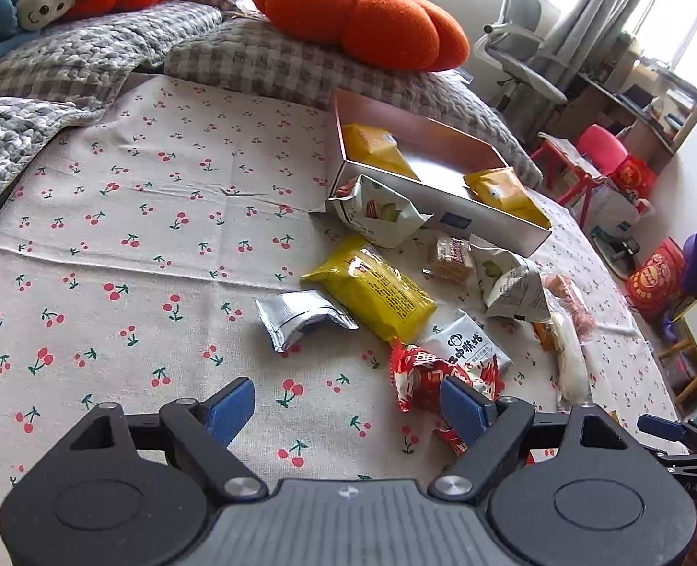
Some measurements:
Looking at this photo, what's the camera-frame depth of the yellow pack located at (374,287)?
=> approximately 9.1 inches
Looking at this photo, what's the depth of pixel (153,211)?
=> approximately 9.2 inches
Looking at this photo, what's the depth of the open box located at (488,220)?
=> approximately 12.9 inches
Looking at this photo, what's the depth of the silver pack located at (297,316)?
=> approximately 8.0 inches
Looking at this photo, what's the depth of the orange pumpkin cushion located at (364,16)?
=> approximately 14.1 inches
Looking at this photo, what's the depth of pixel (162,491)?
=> approximately 2.0 inches
